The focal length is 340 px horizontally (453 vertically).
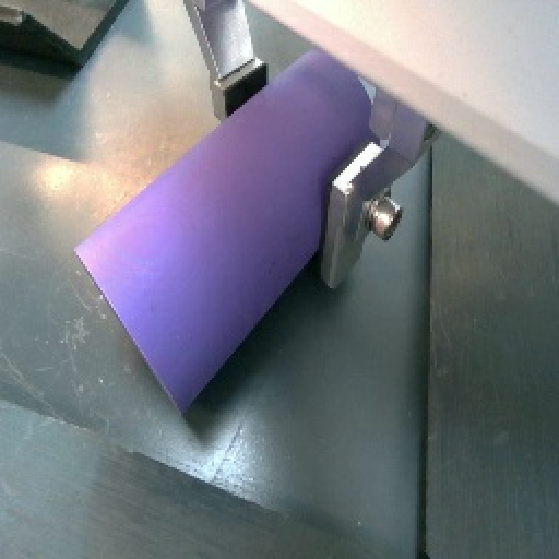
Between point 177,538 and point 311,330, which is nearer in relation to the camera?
point 177,538

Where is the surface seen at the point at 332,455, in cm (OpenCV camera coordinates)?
(2.1, 4.6, 11.8)

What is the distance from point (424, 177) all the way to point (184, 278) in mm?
128

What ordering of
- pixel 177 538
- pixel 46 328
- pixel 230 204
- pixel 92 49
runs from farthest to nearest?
1. pixel 92 49
2. pixel 46 328
3. pixel 230 204
4. pixel 177 538

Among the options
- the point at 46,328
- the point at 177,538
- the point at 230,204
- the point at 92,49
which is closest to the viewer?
the point at 177,538

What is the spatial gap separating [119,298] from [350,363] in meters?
0.084

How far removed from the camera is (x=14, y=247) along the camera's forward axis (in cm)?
15.2

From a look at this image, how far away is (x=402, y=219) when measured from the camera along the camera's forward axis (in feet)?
0.524

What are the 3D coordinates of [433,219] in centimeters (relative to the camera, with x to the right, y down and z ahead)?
(7.1, -2.0, 15.0)

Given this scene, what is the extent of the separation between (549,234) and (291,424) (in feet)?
0.319

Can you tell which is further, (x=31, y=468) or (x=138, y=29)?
(x=138, y=29)

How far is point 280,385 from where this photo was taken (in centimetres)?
12.8

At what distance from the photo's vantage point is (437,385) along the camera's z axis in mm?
117

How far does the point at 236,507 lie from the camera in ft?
0.320

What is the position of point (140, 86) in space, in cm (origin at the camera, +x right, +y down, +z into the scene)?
(-7.7, -8.5, 19.8)

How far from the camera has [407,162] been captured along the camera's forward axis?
0.356 ft

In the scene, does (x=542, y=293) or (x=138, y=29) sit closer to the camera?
(x=542, y=293)

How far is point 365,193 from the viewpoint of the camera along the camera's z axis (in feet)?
0.381

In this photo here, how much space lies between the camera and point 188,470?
0.115 metres

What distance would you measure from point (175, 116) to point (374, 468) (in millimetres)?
163

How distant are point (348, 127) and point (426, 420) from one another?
0.284 feet

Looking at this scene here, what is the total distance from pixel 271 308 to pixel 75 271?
0.087 metres

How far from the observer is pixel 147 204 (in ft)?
0.366
